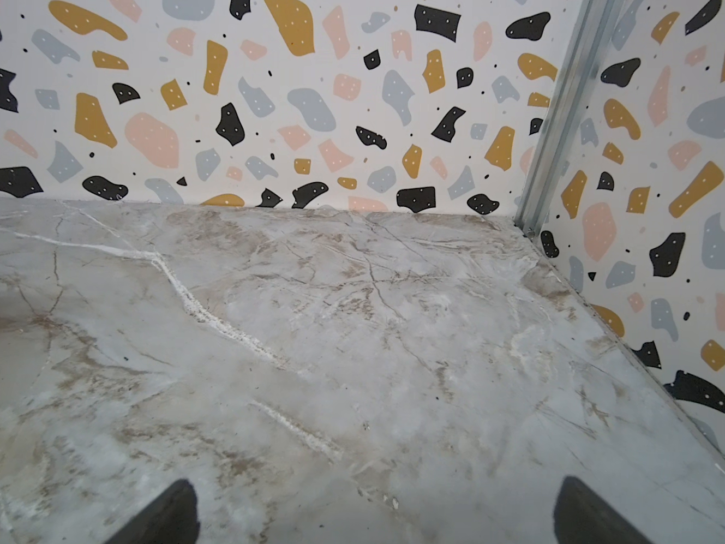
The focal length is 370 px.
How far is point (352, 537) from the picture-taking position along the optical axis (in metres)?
0.177

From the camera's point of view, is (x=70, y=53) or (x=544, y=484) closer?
(x=544, y=484)

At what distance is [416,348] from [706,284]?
26.0cm

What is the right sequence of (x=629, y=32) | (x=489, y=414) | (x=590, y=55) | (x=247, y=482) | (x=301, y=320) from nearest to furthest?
(x=247, y=482) → (x=489, y=414) → (x=301, y=320) → (x=629, y=32) → (x=590, y=55)

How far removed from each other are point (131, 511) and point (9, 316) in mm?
198

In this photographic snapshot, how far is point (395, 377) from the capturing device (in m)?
0.261

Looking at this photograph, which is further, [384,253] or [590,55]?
[590,55]

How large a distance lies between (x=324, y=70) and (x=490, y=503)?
429 mm

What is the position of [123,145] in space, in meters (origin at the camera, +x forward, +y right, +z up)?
(0.458, -0.285, 0.140)

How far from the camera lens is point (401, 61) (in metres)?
0.437

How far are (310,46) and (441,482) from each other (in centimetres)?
42.2

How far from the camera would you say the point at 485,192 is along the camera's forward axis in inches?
20.79

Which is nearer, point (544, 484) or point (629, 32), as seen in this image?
point (544, 484)

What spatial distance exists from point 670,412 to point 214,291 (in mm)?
367

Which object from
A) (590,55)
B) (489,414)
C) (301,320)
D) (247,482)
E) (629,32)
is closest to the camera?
(247,482)

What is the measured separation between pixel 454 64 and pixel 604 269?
0.286 m

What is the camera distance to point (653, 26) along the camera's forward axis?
1.204 ft

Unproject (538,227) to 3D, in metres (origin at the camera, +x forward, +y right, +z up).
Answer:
(0.532, 0.259, 0.060)

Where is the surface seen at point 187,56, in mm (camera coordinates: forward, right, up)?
(419, -190, 219)

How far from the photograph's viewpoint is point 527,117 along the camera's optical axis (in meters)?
0.479

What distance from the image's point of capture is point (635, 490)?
0.670ft

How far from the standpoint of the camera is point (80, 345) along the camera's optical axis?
0.871 ft

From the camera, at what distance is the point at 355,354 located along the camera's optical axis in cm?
27.7
